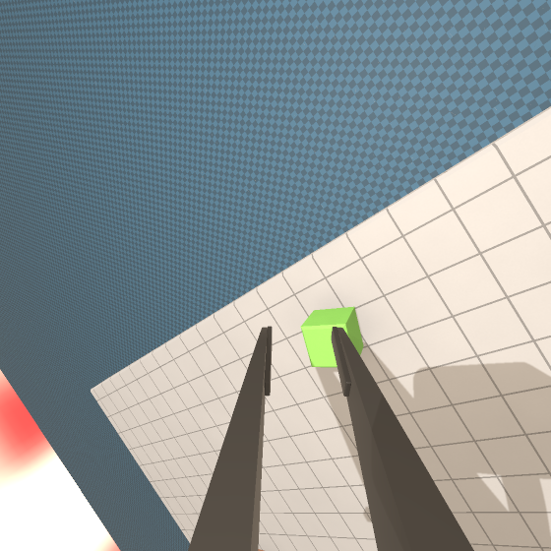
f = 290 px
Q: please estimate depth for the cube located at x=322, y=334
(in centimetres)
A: ~14.6 cm
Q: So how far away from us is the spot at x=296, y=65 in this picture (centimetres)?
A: ~96.7 cm
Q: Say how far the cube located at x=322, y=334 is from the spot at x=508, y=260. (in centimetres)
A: ~8.7 cm
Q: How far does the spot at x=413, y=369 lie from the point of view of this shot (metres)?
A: ~0.156 m
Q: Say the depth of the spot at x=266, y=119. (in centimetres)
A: ~106.8 cm
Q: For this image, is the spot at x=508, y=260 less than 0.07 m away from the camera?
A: No
